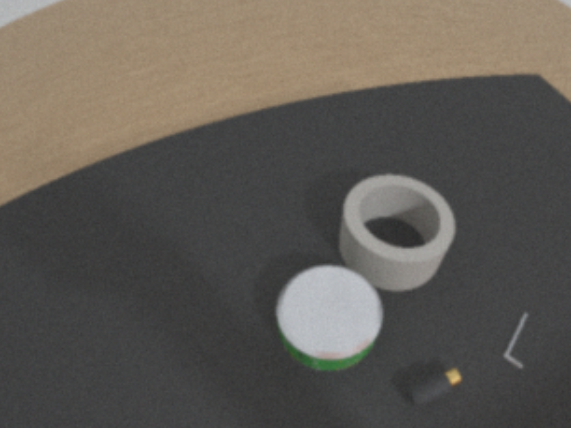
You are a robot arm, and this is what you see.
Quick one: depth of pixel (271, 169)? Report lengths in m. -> 0.464
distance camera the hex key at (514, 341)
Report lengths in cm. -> 31.5
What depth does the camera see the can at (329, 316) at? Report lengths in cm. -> 30.4
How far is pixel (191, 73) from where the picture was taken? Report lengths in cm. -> 198.4
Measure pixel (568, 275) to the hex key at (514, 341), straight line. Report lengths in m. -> 0.125
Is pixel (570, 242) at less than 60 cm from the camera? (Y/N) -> Y.
